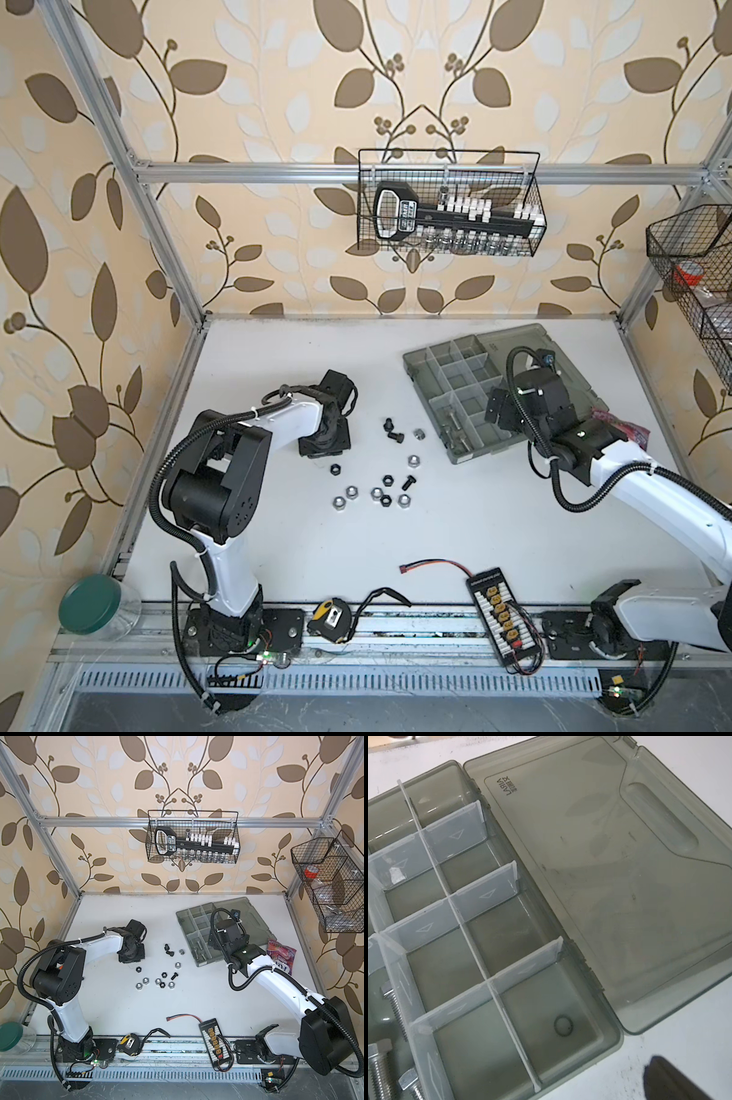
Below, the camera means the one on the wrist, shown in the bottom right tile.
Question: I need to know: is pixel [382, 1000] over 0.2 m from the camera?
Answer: yep

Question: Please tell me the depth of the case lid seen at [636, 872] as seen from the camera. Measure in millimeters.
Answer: 320 mm

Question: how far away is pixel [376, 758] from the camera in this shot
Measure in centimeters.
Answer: 37.1 cm

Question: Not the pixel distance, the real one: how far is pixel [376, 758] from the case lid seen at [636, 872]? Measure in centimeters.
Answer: 36.4 cm

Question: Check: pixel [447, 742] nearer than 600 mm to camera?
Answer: yep

